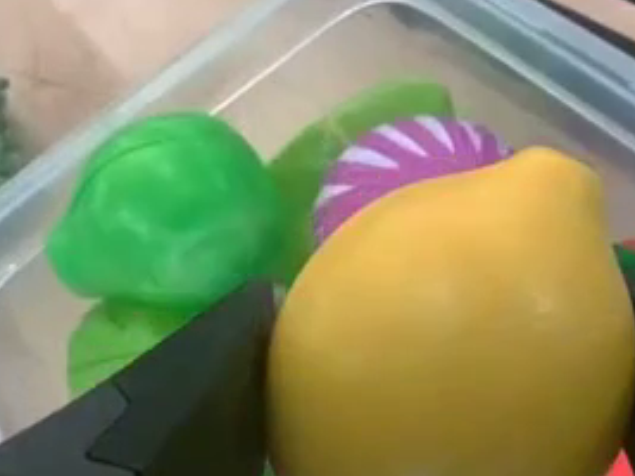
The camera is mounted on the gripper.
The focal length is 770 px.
Measured from the camera, the yellow lemon at [457, 365] is 0.076 metres away.
The depth of the surface at [560, 282] is 0.078 metres.
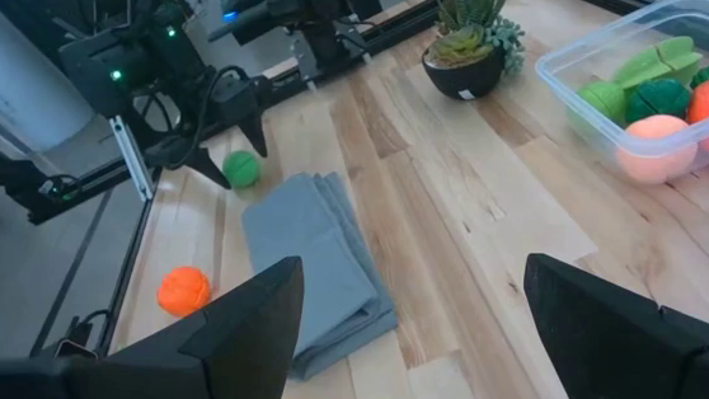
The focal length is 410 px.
Measured from the camera, the pale pink ball at [654, 144] is 0.279 metres away.
The depth of the surface at [150, 315] is 0.485 metres.
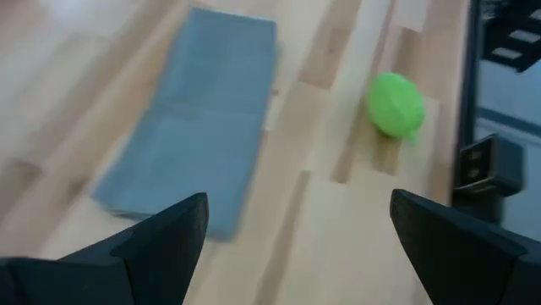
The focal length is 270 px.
Measured from the camera, the surface at [492, 256] is 0.061 metres away.
The depth of the surface at [454, 216] is 0.078 metres.
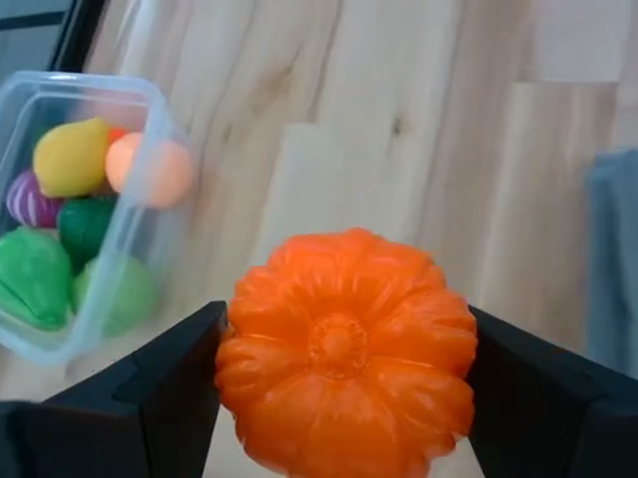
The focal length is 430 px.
Measured from the camera, the pale orange ball at [154, 169] is 0.241 metres away.
The depth of the surface at [550, 134] is 0.221 metres.
